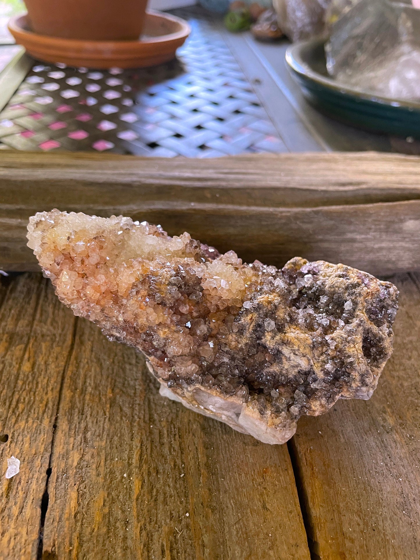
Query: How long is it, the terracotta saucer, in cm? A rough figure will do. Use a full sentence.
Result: The true length of the terracotta saucer, not its pixel size, is 16cm.
